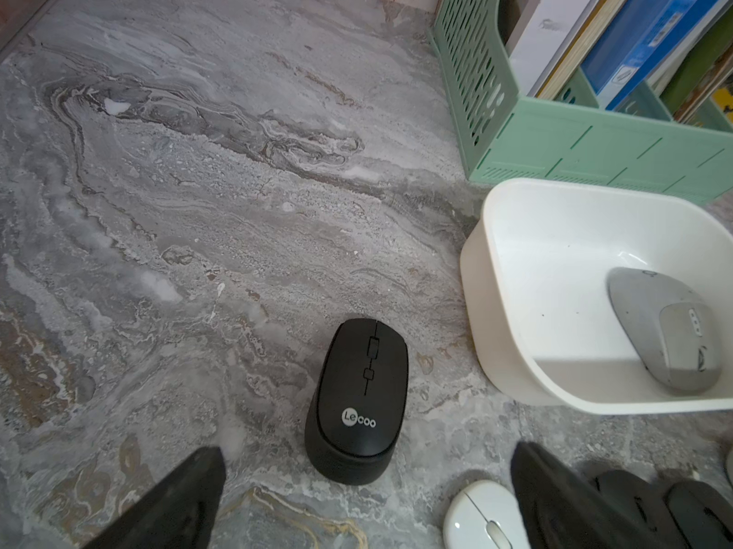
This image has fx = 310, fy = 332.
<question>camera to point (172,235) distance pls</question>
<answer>23.5cm</answer>
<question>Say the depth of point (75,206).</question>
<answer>23.0cm</answer>
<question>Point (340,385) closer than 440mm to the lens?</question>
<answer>yes</answer>
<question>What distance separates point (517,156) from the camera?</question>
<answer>29.6cm</answer>
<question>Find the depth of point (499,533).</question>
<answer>17.5cm</answer>
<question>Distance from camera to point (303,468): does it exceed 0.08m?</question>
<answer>yes</answer>
